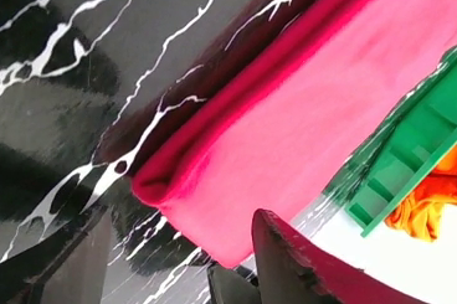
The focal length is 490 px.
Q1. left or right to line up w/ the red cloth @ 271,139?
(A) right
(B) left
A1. (A) right

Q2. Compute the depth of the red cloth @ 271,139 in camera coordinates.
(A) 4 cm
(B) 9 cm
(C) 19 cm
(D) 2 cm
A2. (C) 19 cm

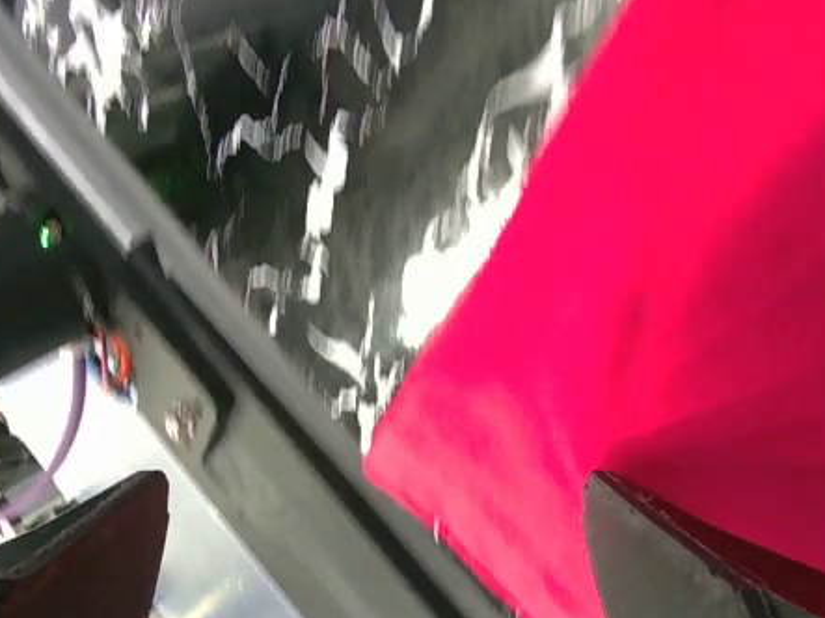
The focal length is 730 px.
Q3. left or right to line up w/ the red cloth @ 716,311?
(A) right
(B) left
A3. (A) right

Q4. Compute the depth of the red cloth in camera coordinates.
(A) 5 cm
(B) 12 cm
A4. (B) 12 cm

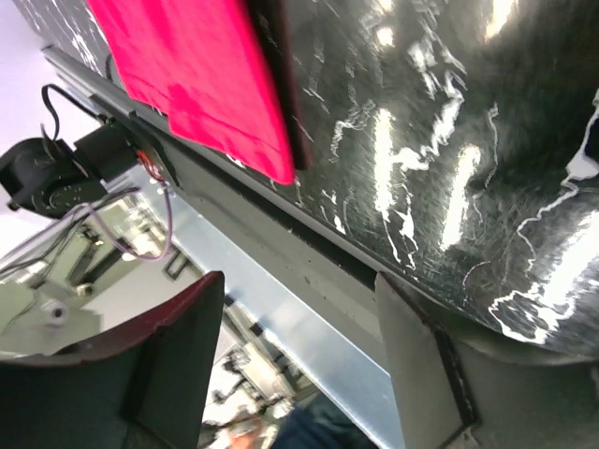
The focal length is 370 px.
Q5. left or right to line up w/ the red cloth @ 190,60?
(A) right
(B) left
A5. (B) left

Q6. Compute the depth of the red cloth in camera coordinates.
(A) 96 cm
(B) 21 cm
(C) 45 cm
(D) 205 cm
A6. (B) 21 cm

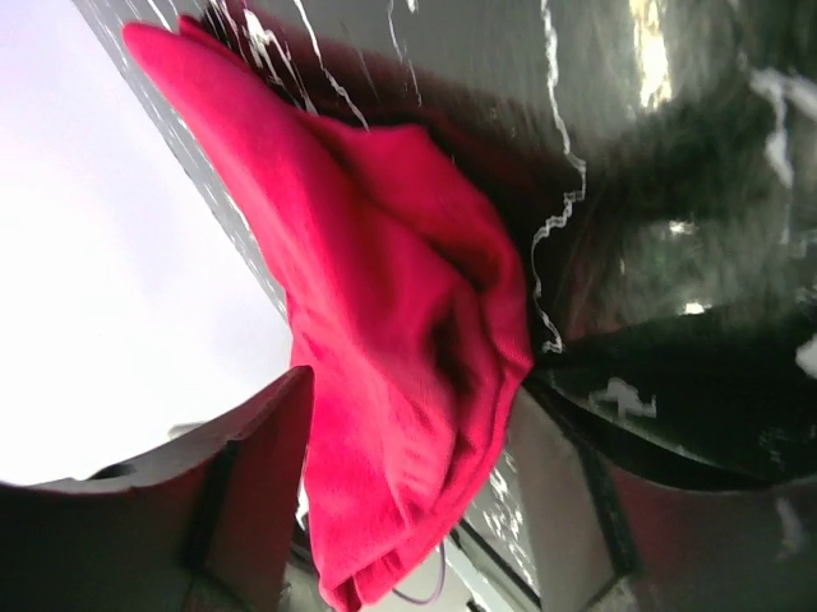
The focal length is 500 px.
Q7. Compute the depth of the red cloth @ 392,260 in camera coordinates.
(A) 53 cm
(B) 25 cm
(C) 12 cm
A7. (C) 12 cm

